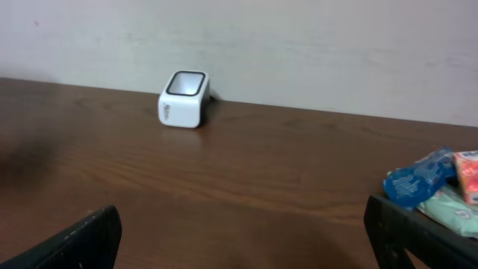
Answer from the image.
the green packet at (445, 208) left-right offset	Right by 254 millimetres
the white scanner at (183, 101) sideways correction	Left by 106 millimetres
TCP lateral offset to the orange packet at (467, 157)	Right by 313 millimetres
end effector lateral offset to the blue packet at (412, 183)	Right by 219 millimetres
the blue packet at (412, 183) distance along gripper axis	177 millimetres
